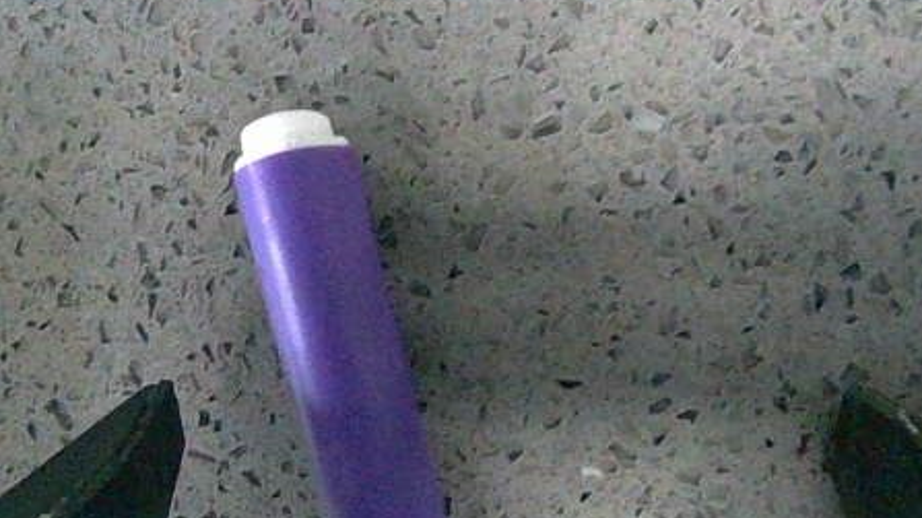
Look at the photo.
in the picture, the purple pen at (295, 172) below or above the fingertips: above
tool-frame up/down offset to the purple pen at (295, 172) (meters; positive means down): -0.029
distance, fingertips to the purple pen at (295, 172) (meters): 0.039
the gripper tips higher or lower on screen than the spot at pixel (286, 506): higher
